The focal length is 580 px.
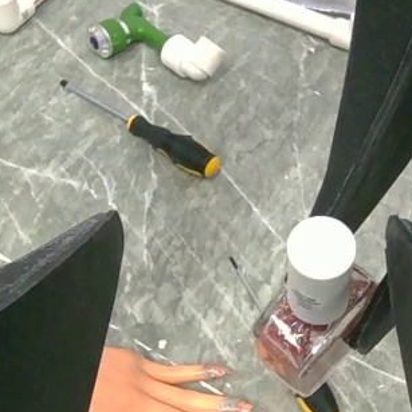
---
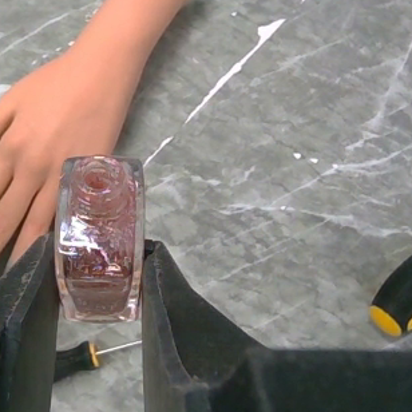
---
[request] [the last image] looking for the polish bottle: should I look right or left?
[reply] Left.
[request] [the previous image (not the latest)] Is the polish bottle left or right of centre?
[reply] Right.
